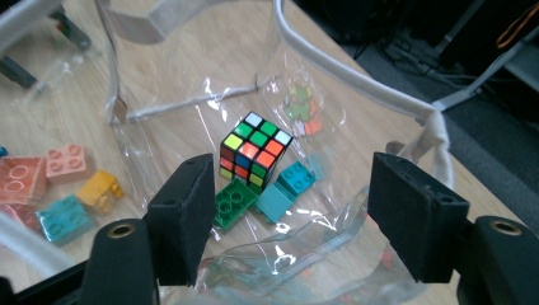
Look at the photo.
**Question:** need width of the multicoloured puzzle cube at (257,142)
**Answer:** about 56 mm

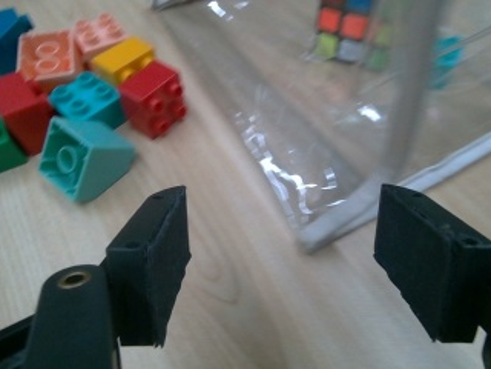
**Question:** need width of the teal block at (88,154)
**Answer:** about 40 mm

